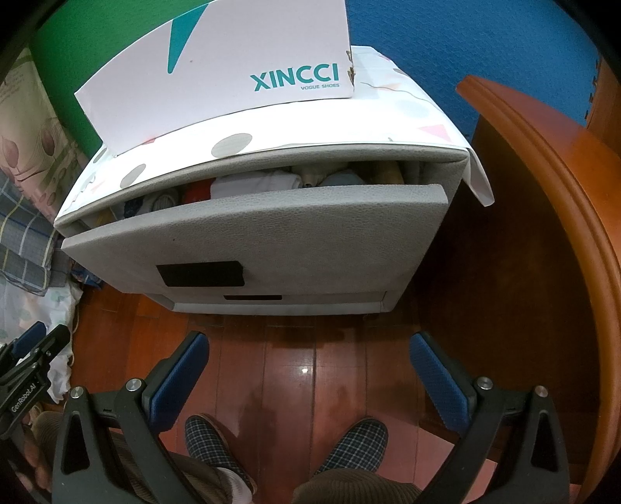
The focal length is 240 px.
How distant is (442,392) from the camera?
0.068 m

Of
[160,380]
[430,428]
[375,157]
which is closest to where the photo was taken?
[160,380]

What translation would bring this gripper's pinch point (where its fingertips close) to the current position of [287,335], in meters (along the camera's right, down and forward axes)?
(-0.042, 0.128, 0.380)

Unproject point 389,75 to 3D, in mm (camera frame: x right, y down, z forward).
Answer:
(93, -207, 194)

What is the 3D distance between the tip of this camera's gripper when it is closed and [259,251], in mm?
85

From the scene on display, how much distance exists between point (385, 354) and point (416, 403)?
0.440ft

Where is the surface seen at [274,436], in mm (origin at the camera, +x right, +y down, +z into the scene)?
(-66, 369, 401)

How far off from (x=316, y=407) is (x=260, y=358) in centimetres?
16.5

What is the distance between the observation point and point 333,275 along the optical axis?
23.0 cm

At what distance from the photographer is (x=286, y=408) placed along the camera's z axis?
430 millimetres

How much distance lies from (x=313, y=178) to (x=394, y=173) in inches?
3.00

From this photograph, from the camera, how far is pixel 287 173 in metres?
0.203

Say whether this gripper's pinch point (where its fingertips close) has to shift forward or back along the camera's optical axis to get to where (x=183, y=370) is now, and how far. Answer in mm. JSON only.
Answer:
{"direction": "back", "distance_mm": 53}

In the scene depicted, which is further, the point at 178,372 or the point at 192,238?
the point at 192,238

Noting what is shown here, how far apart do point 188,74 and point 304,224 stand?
166 millimetres

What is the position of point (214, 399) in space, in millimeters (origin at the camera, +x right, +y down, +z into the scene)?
(-211, 317, 454)

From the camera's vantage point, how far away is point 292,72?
145 mm

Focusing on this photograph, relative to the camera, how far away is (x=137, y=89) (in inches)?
5.26

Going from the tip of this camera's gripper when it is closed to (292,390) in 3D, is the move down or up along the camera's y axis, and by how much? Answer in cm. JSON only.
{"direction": "down", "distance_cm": 23.4}

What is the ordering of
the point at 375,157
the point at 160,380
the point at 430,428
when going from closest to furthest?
the point at 160,380
the point at 375,157
the point at 430,428

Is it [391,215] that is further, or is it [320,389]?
[320,389]

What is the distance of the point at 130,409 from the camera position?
0.154 feet

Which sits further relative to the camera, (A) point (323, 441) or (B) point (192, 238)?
(A) point (323, 441)

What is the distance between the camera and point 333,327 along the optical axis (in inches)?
19.92

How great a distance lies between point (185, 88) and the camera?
0.146 meters

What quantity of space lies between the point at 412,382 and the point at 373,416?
0.352 feet

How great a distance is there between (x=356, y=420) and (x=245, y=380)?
25.3 centimetres
